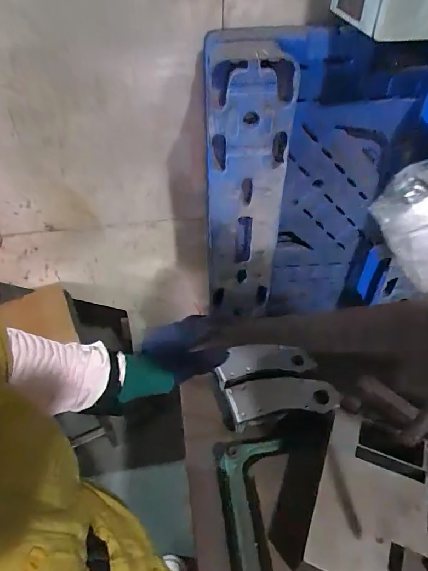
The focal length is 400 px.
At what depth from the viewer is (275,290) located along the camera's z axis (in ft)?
3.735

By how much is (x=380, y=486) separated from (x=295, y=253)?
2.221 ft

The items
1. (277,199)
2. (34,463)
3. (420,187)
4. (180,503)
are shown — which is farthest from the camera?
(180,503)

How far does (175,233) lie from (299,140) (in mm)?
405

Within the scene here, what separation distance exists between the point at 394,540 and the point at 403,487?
5.7cm

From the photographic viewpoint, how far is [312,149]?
32.88 inches

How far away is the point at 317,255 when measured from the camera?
1074 millimetres

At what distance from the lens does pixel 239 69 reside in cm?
60.2

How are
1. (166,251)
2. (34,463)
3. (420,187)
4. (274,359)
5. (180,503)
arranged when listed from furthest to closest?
(180,503), (166,251), (274,359), (34,463), (420,187)

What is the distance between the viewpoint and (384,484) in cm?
46.8

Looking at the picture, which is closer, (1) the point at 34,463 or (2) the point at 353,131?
(1) the point at 34,463

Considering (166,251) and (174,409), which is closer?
(166,251)

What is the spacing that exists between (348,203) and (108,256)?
0.611m

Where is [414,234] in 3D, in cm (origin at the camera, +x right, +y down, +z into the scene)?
(5.8, -1.5, 11.7)

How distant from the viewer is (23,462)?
0.255 meters

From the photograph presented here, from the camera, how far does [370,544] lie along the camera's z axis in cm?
43.0

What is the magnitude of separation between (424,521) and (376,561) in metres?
0.072

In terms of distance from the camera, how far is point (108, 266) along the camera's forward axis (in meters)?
1.061

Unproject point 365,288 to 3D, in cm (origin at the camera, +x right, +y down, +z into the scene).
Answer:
(44.0, 0.9, 117.6)

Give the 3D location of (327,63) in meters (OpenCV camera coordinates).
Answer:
(0.204, -0.400, 0.726)

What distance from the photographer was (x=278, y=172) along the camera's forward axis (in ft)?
2.464

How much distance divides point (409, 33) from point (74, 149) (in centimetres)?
65.6

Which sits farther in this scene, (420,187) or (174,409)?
(174,409)
